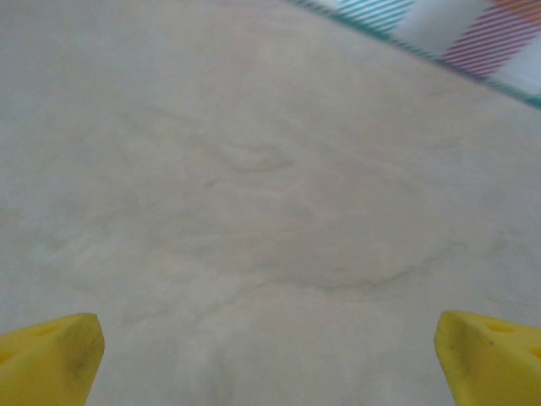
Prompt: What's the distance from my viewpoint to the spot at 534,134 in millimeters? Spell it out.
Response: Four hundred seventy-one millimetres.

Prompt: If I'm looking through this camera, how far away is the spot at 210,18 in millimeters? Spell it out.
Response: Three hundred seventy-six millimetres.

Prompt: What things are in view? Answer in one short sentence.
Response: A checked cloth and the yellow fingers of a gripper are in view over a marbled surface.

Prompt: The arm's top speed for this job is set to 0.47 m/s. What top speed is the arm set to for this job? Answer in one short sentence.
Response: The arm's top speed is set to 0.47 m/s.

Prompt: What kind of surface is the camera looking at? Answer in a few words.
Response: A pale, marble-patterned surface

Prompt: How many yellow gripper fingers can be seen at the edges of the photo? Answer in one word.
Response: Two

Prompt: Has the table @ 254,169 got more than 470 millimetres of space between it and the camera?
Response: No.

